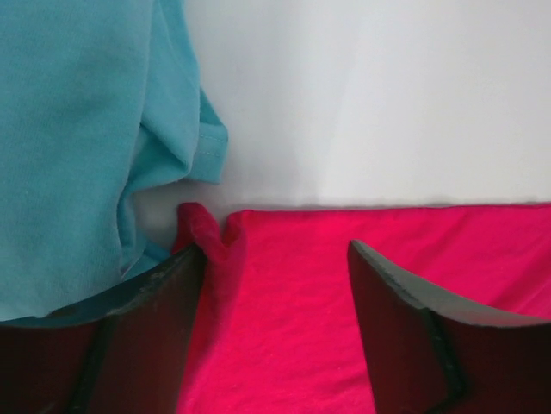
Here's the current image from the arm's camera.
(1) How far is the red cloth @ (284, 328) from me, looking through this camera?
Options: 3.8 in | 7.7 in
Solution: 7.7 in
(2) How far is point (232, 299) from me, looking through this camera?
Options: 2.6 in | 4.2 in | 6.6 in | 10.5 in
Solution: 6.6 in
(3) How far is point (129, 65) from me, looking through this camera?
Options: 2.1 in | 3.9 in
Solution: 3.9 in
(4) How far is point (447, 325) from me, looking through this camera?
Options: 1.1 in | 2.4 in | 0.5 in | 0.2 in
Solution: 2.4 in
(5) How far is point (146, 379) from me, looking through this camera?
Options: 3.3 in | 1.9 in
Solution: 3.3 in
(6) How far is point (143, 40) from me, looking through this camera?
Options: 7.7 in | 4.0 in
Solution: 4.0 in
